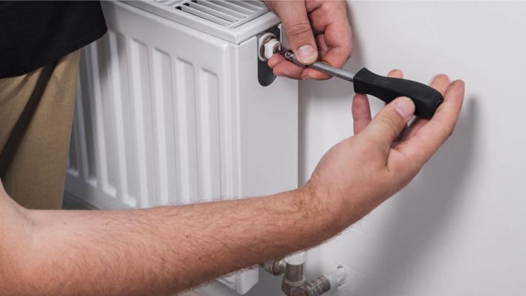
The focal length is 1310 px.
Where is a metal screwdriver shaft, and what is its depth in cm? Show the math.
Pixel: (319, 66)
Edge pixels: (277, 52), (352, 77)
Size in the image = sqrt((352 - 277)**2 + (77 - 52)**2) = 79 px
Real size ~ 8.7 cm
Distance = focal length * real size / size in the image = 1310 * 8.7 / 79 = 144.3 cm
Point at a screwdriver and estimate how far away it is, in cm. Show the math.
Pixel: (380, 86)
Edge pixels: (275, 52), (439, 103)
Size in the image = sqrt((439 - 275)**2 + (103 - 52)**2) = 172 px
Real size ~ 17.8 cm
Distance = focal length * real size / size in the image = 1310 * 17.8 / 172 = 135.6 cm
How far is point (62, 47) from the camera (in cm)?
156.7
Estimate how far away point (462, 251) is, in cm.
149.3
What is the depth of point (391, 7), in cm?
142.1
